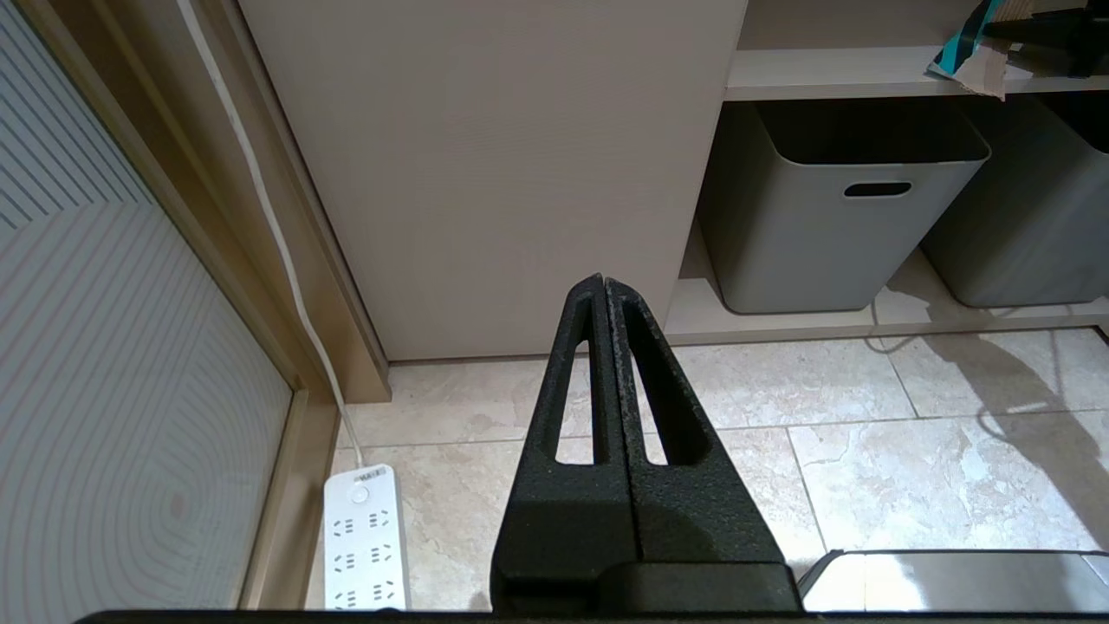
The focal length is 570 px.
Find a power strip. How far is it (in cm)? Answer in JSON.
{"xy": [364, 527], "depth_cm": 68.7}
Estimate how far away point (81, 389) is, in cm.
36.9
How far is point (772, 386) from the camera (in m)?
0.838
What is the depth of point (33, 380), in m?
0.335
